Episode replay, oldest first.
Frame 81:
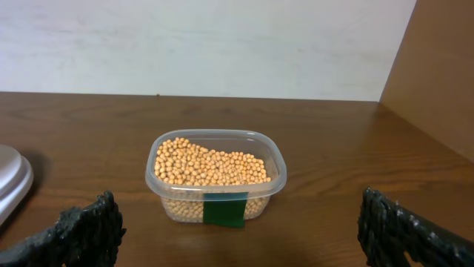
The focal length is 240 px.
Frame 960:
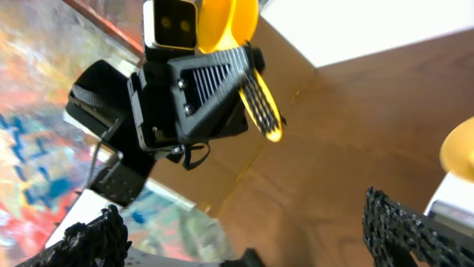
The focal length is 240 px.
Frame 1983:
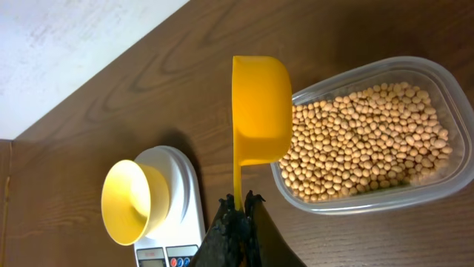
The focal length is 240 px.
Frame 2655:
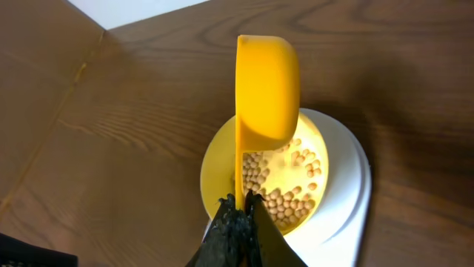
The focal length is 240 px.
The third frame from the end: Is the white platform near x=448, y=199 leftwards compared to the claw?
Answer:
no
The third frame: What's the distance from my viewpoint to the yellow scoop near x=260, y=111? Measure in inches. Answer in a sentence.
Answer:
The distance from the camera to the yellow scoop near x=260, y=111 is 4.0 inches.
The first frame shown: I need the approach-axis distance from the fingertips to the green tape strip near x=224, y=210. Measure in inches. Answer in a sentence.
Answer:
The axial distance from the jaws to the green tape strip near x=224, y=210 is 5.2 inches.
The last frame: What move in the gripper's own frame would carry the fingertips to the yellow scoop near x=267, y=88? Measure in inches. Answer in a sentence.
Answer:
For the tool tip to get to the yellow scoop near x=267, y=88, move it 0.5 inches right, 1.8 inches up and 1.1 inches forward.
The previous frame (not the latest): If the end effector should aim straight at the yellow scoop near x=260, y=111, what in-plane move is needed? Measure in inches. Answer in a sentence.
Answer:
The lateral and vertical move bringing the gripper in line with the yellow scoop near x=260, y=111 is 0.4 inches right and 1.5 inches up.
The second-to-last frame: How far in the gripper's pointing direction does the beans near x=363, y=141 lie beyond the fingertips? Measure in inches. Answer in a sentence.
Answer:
Along the tool axis, the beans near x=363, y=141 sits beyond the tool tip by 5.1 inches.
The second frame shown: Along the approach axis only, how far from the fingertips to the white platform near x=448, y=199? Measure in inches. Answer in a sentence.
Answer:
Moving straight along its axis, the tool tip reaches the level of the white platform near x=448, y=199 after 8.4 inches.
